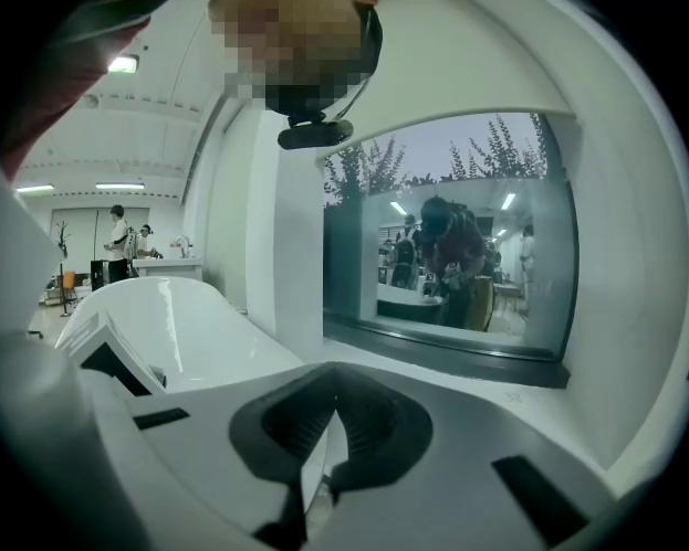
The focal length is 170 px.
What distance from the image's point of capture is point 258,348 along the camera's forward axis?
1.273ft

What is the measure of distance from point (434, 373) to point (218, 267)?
5.440 ft

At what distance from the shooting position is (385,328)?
65.8 cm

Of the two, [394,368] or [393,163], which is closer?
[394,368]

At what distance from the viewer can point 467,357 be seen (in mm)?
405

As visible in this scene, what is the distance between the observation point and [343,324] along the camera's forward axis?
0.716 meters

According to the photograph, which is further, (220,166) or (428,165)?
(220,166)

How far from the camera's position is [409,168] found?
0.599 m

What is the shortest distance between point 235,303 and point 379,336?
1022 mm

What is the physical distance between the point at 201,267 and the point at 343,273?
106.9 centimetres

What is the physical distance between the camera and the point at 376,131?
0.388 m

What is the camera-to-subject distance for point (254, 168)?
494 millimetres

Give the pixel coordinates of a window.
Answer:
(453, 240)

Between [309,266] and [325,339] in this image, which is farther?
[325,339]

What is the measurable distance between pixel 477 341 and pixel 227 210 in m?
1.723

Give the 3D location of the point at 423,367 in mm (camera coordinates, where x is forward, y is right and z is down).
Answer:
(449, 245, 282)

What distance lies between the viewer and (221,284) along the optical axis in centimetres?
121.9

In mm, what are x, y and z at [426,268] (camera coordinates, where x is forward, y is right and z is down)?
(655, 340, -29)
